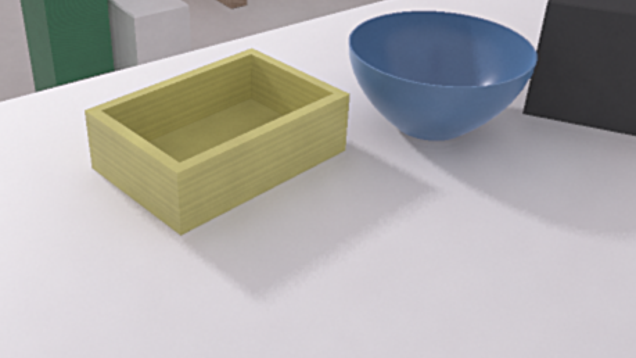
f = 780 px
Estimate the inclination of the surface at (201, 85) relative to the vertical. Approx. 0 deg.
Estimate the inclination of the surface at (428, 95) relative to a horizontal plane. Approx. 80 deg.
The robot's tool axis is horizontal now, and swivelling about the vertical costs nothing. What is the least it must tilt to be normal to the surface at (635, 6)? Approx. 89 deg.
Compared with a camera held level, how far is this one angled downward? Approx. 34 deg.
